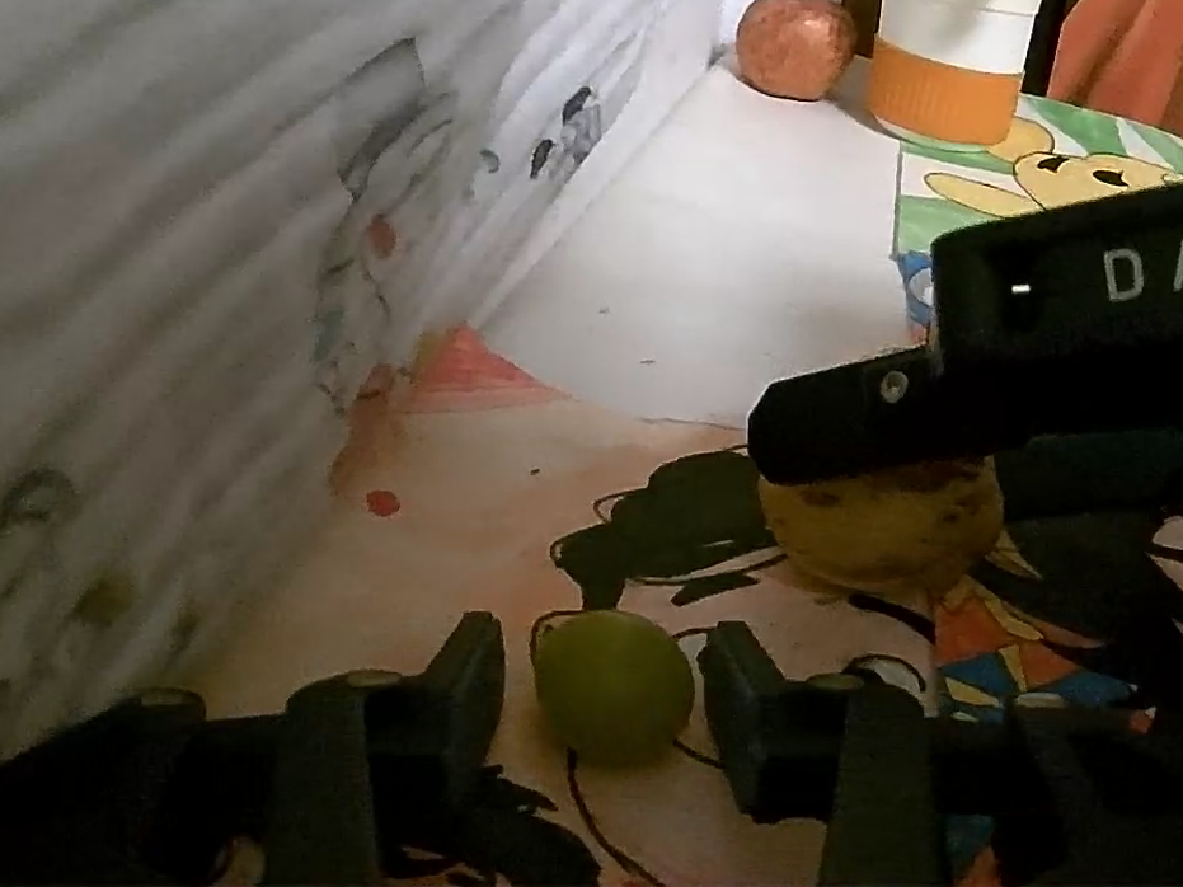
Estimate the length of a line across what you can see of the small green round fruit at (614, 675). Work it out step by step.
Physical size: about 2.6 cm
Edges: (614, 611), (614, 765)
Size in pixels = 765 - 611 = 154 px
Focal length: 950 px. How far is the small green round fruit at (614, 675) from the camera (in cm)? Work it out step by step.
Depth = focal length * physical size / size in pixels = 950 * 2.6 / 154 = 16.0 cm
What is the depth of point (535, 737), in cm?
15.8
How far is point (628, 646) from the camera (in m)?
0.15
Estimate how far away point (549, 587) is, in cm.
18.8
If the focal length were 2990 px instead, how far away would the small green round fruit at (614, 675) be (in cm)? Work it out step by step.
Depth = focal length * physical size / size in pixels = 2990 * 2.6 / 154 = 50.5 cm
